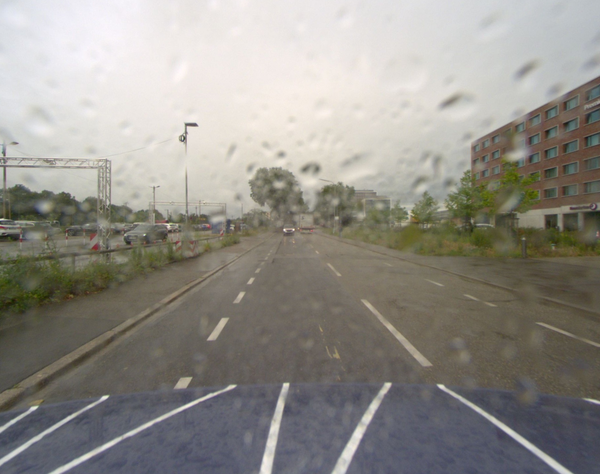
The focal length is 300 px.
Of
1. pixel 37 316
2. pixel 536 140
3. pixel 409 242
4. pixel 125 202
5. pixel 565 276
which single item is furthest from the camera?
pixel 536 140

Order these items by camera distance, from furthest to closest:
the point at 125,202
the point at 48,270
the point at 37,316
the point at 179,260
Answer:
the point at 179,260
the point at 125,202
the point at 48,270
the point at 37,316

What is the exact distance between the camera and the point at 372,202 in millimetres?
66491

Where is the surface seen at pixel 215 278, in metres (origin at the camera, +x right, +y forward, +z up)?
(-2.85, 9.97, -1.38)

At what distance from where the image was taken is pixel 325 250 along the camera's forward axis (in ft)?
56.8

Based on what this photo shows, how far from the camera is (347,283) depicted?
8.03m

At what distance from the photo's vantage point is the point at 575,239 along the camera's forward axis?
18.0 meters

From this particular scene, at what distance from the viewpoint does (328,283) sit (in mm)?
7921

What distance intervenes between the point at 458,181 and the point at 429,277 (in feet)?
69.5

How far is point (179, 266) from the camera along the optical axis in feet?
40.2

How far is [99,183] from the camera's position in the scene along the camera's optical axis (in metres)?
9.37

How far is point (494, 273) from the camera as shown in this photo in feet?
32.5

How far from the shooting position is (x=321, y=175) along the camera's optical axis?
4866cm

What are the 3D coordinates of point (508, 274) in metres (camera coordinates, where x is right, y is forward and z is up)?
(6.41, 9.64, -1.16)

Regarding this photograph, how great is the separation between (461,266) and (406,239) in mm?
8531

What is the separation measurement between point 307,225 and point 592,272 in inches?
1905

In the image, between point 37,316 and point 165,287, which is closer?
point 37,316

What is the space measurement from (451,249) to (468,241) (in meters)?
3.39

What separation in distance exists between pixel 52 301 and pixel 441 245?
18.0 m

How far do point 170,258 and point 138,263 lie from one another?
255 cm

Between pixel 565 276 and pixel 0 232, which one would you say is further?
pixel 0 232

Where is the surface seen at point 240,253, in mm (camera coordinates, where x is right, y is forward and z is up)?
(-3681, 18255, -965)

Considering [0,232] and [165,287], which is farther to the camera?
[0,232]
